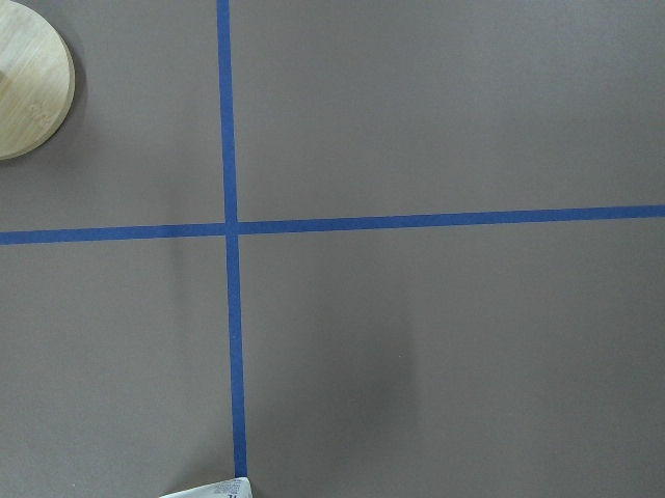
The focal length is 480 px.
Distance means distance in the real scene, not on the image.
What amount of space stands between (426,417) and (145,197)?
11.25 inches

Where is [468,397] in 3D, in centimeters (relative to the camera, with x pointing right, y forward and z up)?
(11.0, 39.2, -11.9)

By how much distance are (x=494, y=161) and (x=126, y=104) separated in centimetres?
30.1

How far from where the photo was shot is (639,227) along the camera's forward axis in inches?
15.83

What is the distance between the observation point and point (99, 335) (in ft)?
1.25

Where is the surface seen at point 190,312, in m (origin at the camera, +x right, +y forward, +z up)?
(-0.113, 0.383, -0.048)

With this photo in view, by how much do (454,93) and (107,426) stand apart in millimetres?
385

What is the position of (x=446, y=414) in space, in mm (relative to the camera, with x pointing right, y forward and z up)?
(92, 391, -132)

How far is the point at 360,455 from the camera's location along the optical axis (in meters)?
0.39

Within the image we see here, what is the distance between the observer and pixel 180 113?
38.7cm

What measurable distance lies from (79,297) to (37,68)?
17.9cm

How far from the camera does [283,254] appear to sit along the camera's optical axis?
38.8 centimetres

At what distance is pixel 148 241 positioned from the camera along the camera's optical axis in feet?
1.26

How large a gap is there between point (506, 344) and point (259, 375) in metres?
0.20

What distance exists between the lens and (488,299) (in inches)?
15.55

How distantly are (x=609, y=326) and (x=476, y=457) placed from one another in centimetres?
15.4

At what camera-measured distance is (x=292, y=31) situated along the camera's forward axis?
39.3 centimetres

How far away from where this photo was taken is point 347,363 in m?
0.39
